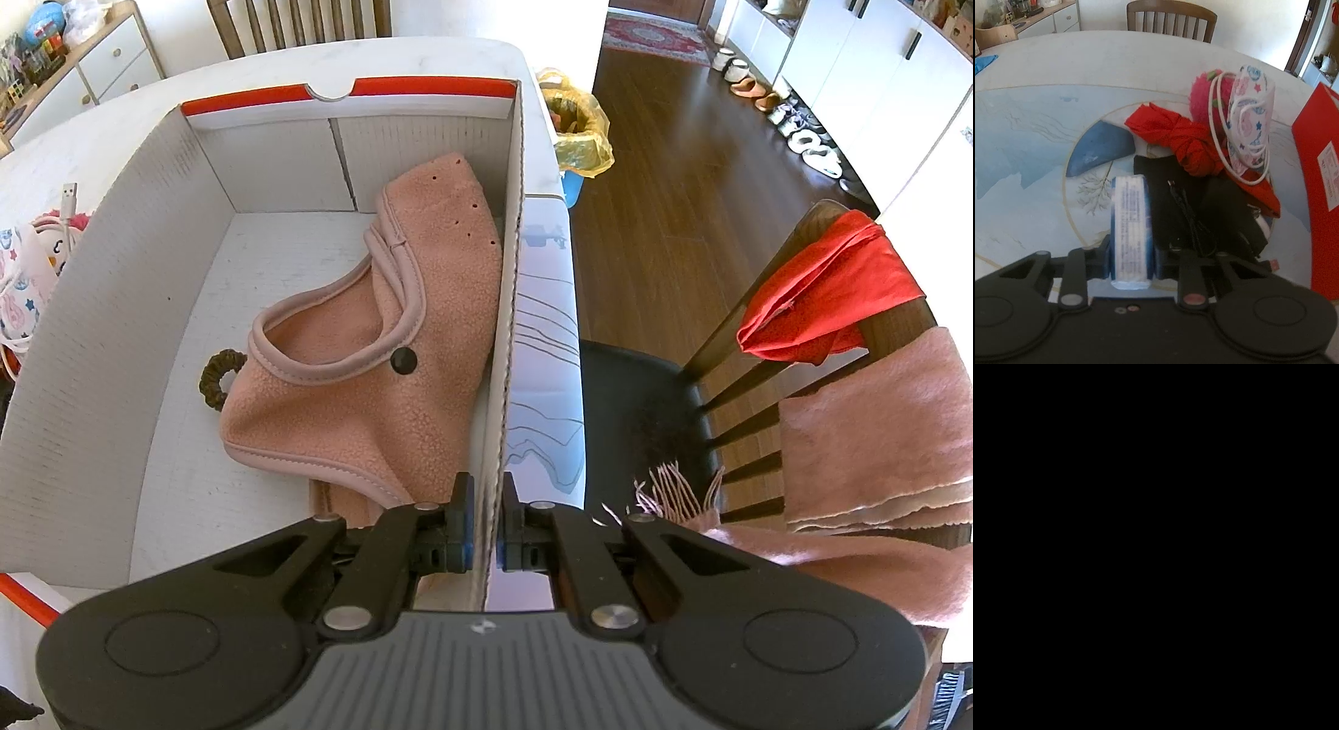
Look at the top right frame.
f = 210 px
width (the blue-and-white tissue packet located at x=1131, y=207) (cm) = 2.5
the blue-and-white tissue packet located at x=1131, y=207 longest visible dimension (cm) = 7.4
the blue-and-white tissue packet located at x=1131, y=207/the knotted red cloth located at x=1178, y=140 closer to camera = blue-and-white tissue packet
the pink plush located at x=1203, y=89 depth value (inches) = 7.5
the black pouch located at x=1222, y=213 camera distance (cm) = 15.4
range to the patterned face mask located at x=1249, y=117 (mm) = 165
